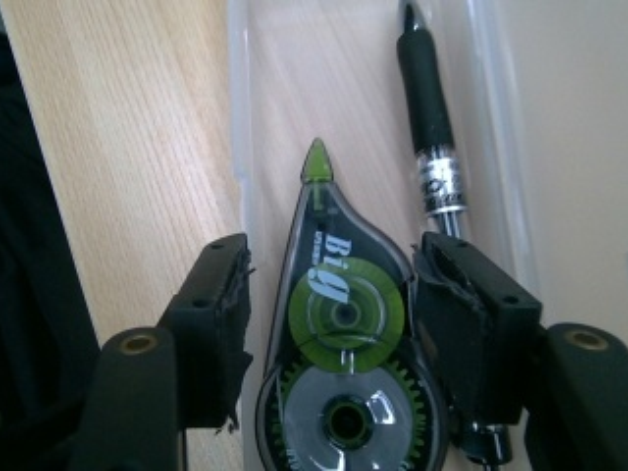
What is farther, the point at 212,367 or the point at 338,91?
the point at 338,91

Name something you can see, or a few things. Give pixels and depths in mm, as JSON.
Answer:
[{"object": "black pen", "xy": [426, 108], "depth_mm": 127}, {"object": "green correction tape roller", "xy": [338, 332], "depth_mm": 91}]

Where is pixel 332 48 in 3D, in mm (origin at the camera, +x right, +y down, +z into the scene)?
(6, -63, 144)

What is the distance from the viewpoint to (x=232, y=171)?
0.139 m

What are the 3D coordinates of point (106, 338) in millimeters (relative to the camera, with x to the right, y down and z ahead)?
(-66, 33, 133)

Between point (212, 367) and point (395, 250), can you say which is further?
point (395, 250)

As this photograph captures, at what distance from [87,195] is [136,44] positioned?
5.7 centimetres

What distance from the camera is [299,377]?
0.089m

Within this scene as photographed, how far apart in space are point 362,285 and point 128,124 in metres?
0.104

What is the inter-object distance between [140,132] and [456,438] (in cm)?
13.1

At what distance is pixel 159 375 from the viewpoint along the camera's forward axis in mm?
59

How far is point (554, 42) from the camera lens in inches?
5.47

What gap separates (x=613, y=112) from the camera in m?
0.134

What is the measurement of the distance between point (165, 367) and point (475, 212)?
0.338 feet

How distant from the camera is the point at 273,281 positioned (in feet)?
0.431

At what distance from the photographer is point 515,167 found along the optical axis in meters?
0.133

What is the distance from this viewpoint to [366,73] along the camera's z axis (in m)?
0.142

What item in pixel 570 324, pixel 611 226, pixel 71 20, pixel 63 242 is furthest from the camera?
pixel 63 242
